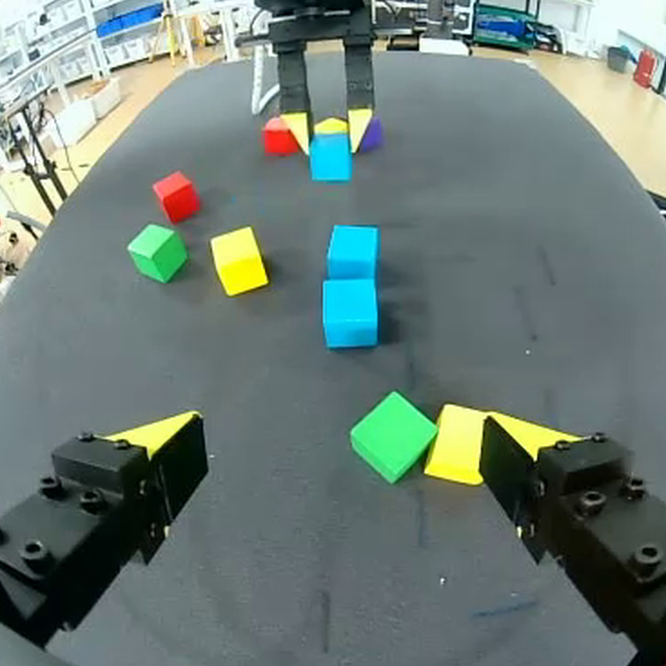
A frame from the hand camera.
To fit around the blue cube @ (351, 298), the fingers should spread 29 millimeters.
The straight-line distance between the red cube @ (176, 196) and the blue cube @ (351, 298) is 191 millimeters.
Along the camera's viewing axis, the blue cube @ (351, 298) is 217 millimeters out.
